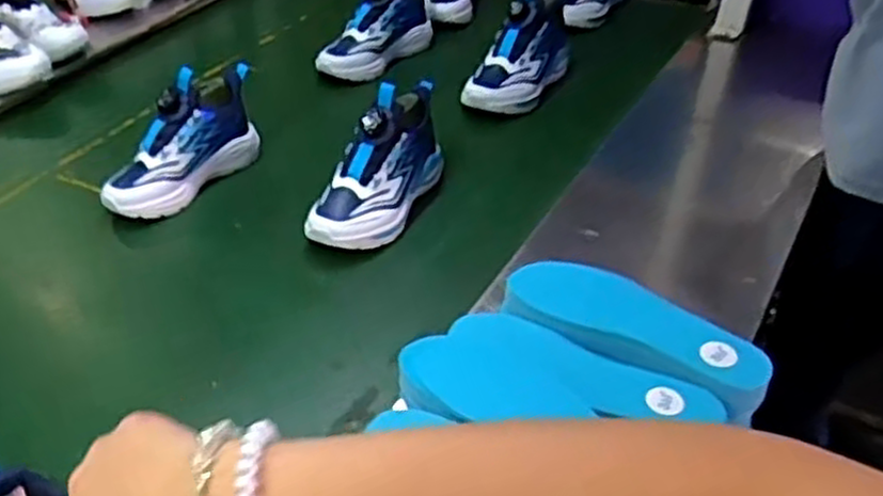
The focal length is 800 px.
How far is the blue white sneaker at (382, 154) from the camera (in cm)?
89.1
